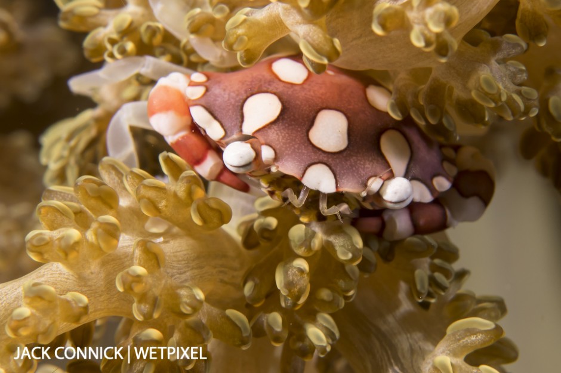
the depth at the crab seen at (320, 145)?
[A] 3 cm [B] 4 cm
B

